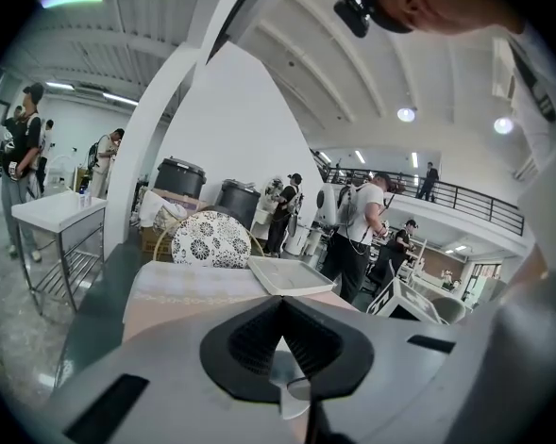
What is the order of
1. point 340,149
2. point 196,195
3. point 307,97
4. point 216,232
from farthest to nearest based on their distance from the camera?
point 340,149
point 307,97
point 196,195
point 216,232

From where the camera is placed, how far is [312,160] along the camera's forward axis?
137.78 inches

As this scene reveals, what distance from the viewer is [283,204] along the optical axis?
2384mm

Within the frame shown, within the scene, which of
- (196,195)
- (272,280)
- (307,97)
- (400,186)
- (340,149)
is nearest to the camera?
(272,280)

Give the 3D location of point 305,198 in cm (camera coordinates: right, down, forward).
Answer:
(71.7, -62.3, 368.4)

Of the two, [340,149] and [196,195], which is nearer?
[196,195]

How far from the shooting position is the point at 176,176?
1.356m

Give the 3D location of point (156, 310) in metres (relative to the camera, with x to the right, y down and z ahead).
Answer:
(-0.216, 0.155, 0.179)

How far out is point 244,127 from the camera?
2305 millimetres

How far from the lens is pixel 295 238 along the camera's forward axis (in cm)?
322.8

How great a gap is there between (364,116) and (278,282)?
7847mm

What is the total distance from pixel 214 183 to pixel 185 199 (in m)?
1.053

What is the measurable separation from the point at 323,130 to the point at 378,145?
3.055 meters

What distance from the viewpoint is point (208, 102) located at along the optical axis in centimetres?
180.9

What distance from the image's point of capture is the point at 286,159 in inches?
118.73

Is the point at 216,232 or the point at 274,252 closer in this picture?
the point at 216,232

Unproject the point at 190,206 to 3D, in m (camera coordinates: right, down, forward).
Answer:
(-0.953, -0.171, 1.407)

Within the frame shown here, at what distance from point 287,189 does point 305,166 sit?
1.404 m

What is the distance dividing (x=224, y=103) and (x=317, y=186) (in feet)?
9.699

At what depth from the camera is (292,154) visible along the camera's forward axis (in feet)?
10.040

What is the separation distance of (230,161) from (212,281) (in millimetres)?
2463

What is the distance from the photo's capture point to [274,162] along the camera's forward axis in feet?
9.409

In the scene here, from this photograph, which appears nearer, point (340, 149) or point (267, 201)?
point (267, 201)
